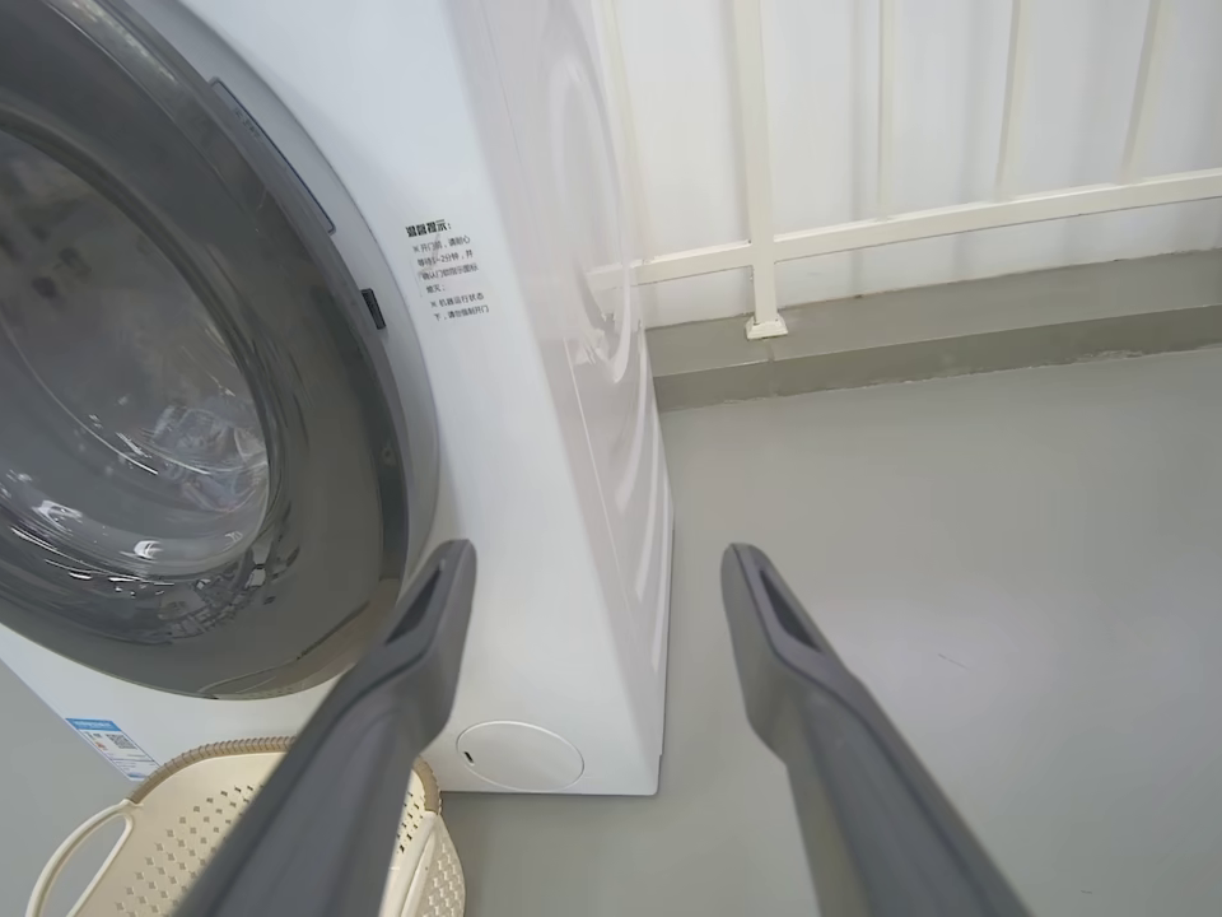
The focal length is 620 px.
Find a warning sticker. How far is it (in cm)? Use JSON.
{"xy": [443, 246], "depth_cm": 29.7}
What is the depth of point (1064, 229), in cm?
112.9
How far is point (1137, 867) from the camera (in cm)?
44.0
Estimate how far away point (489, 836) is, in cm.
57.5
